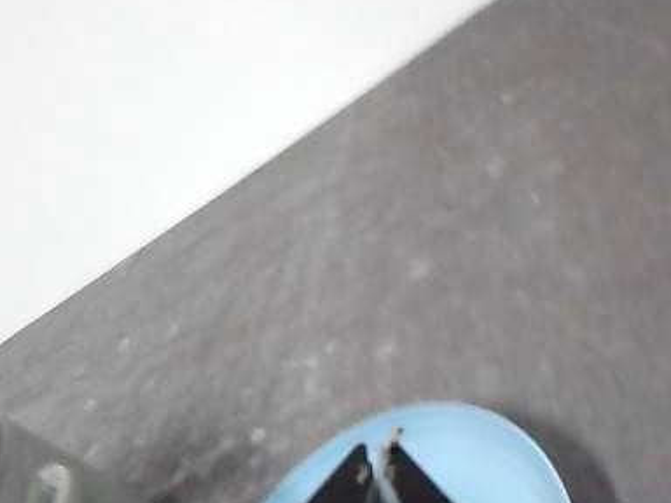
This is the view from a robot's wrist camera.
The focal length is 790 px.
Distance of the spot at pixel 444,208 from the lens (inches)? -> 20.9
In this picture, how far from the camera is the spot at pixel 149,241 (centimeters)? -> 93.9
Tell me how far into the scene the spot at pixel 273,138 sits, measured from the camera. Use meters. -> 0.849
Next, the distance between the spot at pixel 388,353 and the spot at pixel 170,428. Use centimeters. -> 20.2
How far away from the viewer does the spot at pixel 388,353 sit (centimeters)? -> 45.6
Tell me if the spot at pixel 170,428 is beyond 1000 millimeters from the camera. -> No
